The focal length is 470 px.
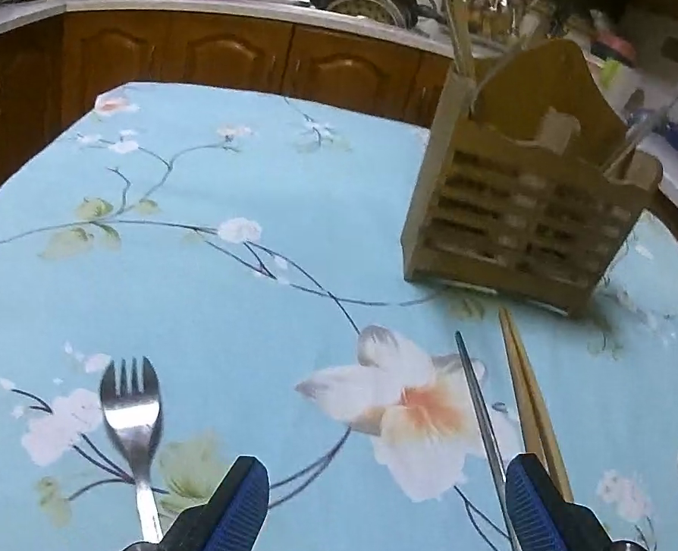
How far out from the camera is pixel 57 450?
0.537 ft

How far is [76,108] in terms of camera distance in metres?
1.249

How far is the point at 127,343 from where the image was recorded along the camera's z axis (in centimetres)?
22.0

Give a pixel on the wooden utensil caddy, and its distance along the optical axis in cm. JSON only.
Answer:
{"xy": [532, 210], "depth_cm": 27.7}

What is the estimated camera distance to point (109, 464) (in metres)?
0.166

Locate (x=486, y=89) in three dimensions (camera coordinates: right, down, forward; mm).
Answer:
(95, -128, 287)

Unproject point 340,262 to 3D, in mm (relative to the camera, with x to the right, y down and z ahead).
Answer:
(1, -9, 312)

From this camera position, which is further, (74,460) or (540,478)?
(74,460)

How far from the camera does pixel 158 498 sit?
161 millimetres

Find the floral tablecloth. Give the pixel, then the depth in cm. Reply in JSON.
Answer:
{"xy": [224, 271], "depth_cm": 28.0}

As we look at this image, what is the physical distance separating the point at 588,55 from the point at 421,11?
0.658 meters

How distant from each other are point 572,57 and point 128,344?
0.331 meters

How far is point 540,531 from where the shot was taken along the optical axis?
0.081 meters

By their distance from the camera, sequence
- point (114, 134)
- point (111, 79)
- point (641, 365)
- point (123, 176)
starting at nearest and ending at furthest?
1. point (641, 365)
2. point (123, 176)
3. point (114, 134)
4. point (111, 79)

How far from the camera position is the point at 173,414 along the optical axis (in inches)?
7.62

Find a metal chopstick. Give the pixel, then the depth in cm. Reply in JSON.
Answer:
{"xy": [493, 453], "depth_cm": 21.0}

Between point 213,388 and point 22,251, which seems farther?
point 22,251

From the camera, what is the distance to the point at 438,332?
276 millimetres

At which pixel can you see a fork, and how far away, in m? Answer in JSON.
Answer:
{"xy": [133, 411], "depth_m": 0.188}

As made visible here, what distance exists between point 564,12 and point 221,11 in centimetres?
113.4

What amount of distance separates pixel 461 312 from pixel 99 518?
240 millimetres
